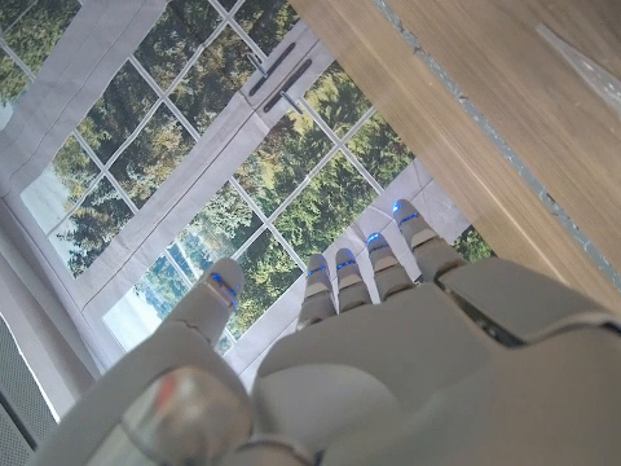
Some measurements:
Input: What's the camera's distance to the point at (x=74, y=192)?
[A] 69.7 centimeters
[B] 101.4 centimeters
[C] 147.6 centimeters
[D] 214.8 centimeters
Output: [A] 69.7 centimeters
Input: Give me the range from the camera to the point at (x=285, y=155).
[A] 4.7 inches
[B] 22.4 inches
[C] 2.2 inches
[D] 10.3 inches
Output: [B] 22.4 inches
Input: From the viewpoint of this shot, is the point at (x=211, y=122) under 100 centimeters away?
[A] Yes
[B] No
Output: [A] Yes
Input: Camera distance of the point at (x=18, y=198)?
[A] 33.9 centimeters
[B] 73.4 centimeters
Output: [B] 73.4 centimeters
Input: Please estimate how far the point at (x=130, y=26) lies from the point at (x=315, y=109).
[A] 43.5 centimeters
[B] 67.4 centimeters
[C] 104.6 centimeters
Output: [A] 43.5 centimeters
